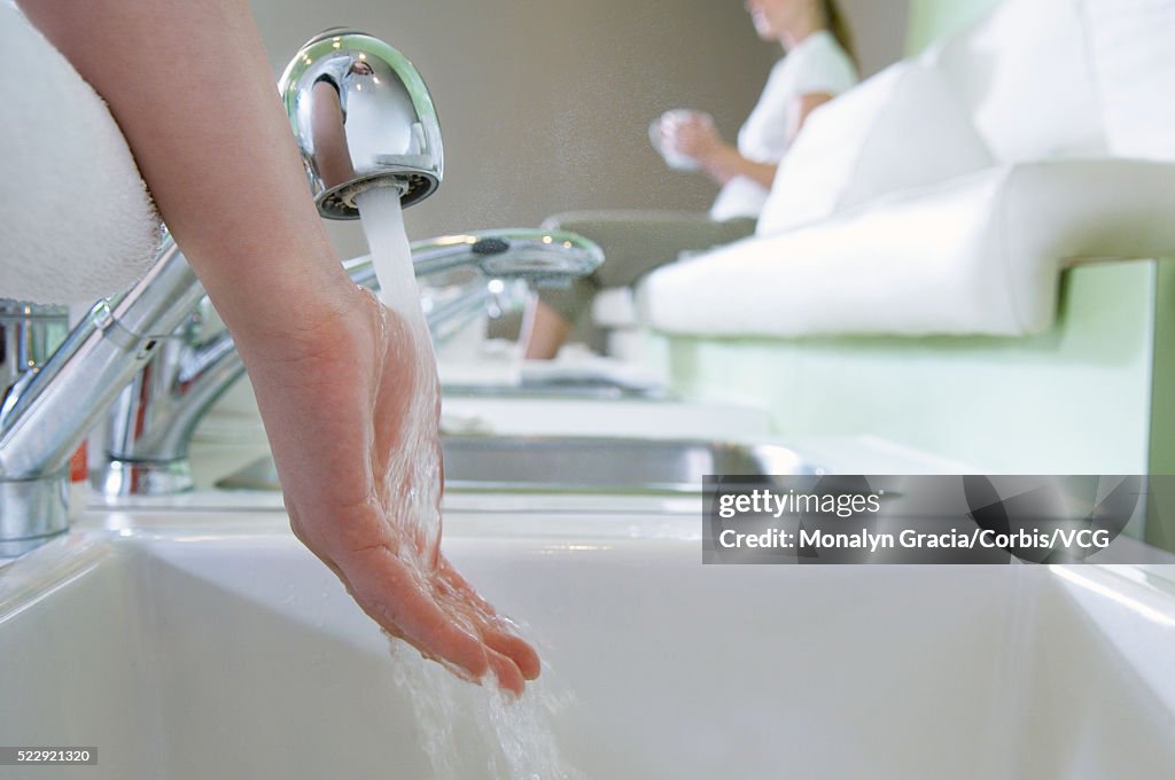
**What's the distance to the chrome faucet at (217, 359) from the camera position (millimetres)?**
763 mm

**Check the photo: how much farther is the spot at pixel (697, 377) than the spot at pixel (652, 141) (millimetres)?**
379 mm

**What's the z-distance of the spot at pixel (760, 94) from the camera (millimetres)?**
824 mm

